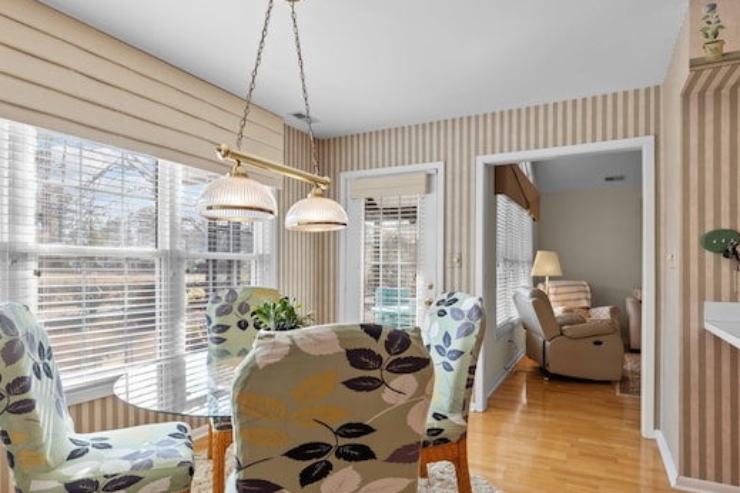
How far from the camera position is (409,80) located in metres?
3.04

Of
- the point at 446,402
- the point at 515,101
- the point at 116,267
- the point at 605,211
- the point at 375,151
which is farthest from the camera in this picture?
the point at 605,211

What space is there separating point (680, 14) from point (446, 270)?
2291 mm

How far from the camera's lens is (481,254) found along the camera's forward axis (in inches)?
143

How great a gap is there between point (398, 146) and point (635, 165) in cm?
393

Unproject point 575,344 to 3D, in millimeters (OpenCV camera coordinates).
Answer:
(2118, 1014, 4342)

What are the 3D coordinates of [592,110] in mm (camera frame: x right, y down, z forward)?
(1710, -1044, 3277)

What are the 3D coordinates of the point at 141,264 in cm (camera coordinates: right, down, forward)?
(-148, 12, 271)

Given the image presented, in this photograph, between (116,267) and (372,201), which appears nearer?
(116,267)

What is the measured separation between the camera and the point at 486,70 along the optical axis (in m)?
2.88

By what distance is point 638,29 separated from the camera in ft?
7.79

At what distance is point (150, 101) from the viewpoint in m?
2.69

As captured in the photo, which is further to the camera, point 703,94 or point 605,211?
point 605,211

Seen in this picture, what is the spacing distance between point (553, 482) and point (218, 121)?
3.27 m

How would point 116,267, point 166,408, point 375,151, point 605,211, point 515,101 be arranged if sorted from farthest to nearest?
point 605,211 → point 375,151 → point 515,101 → point 116,267 → point 166,408

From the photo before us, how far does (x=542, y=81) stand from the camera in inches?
119

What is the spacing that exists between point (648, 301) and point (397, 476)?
2.80 meters

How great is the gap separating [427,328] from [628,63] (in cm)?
216

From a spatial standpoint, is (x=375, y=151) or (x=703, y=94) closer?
(x=703, y=94)

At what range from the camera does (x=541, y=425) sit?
128 inches

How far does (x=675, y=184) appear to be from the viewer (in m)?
2.55

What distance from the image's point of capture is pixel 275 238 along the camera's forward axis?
3.76m

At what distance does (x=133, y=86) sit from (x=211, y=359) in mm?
1727
